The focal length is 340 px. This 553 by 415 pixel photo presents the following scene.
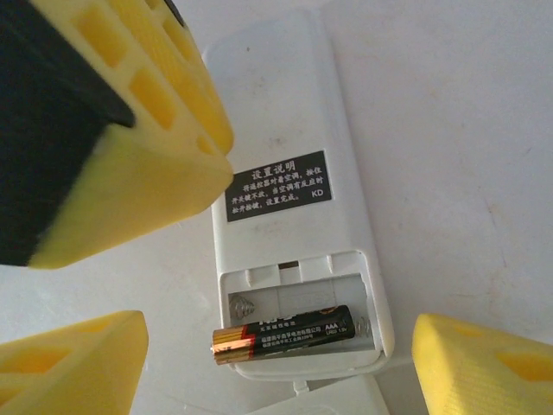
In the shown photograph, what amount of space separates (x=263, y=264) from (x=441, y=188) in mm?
65

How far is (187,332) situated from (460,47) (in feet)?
0.491

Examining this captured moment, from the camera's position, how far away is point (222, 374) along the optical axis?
0.126m

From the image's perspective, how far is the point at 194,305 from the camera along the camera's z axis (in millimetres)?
137

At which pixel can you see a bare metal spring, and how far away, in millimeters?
[244, 304], 116 millimeters

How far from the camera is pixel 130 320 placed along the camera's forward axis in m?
0.085

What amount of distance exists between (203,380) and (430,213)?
103 millimetres

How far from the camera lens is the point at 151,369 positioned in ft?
0.450

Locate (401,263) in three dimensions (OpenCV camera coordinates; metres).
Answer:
(0.042, 0.019, 0.113)

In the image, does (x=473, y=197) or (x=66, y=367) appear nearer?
(x=66, y=367)

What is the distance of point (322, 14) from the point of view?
0.147 meters

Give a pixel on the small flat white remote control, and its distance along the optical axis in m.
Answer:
(285, 112), 0.121 m

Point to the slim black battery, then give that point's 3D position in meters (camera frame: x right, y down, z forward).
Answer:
[298,331], at (0.007, 0.038, 0.103)

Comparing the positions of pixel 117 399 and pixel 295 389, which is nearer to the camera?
pixel 117 399

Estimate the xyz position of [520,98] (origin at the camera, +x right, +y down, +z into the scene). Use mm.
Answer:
(82, -36, 112)

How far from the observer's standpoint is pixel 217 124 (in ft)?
0.291

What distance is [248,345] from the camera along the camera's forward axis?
10.3cm

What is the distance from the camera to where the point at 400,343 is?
0.108 m

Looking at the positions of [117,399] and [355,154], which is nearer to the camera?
[117,399]

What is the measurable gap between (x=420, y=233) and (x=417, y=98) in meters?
0.050
